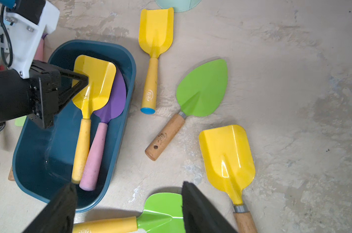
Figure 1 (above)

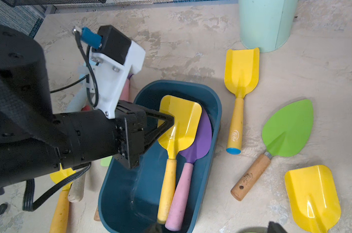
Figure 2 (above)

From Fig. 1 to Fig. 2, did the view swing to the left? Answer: yes
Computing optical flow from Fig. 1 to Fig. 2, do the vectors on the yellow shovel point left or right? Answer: right
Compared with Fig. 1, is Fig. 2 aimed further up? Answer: yes
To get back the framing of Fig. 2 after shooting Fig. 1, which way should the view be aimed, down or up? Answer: up
